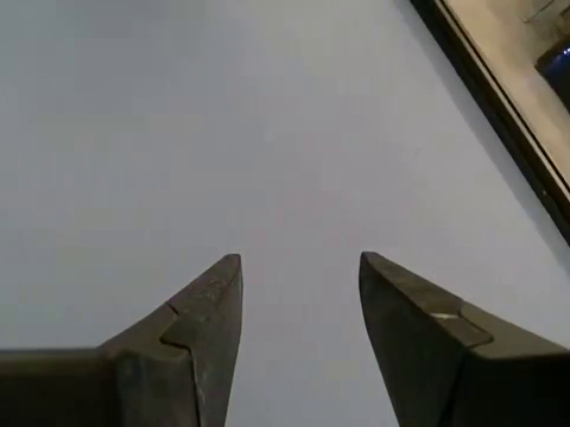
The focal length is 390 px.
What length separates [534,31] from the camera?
2635 millimetres

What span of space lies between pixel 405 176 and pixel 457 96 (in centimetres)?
12.2

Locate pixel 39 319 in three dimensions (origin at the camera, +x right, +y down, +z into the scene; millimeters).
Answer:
(-101, 44, 152)

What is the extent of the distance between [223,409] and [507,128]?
0.345 meters

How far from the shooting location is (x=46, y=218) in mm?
168

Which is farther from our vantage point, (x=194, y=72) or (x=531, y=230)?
(x=531, y=230)

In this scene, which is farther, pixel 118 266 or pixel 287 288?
pixel 287 288

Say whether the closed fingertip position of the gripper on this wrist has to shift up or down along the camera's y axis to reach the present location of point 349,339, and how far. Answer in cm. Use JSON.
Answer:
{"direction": "down", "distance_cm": 4.9}

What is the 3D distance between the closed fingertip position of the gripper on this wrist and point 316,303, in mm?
103

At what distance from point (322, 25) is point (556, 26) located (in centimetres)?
331.8

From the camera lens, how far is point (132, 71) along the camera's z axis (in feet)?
0.716

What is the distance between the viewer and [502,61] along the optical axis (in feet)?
7.536

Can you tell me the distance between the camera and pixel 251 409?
0.567 feet

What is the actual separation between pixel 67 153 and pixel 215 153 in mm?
77

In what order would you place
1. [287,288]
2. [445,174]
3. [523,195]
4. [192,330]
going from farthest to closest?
[523,195] > [445,174] > [287,288] > [192,330]

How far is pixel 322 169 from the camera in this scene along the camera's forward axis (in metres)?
0.246

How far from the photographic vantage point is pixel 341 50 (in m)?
0.303

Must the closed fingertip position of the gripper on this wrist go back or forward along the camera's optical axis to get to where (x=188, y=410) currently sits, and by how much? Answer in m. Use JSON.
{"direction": "back", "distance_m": 0.052}

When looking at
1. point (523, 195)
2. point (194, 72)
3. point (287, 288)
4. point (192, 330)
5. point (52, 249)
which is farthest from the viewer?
point (523, 195)

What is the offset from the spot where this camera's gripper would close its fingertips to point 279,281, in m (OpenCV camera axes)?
(-0.007, 0.018, 0.094)

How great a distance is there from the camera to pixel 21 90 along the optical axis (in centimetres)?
18.7

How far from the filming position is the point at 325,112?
0.269 meters

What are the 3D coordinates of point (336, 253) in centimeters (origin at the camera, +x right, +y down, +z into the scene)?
(2.9, 2.3, 22.6)

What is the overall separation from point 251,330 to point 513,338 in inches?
5.50

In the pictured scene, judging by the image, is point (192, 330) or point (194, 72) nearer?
point (192, 330)

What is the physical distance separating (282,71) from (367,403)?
0.212 metres

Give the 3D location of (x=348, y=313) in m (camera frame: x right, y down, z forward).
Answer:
(0.034, 0.055, 0.213)
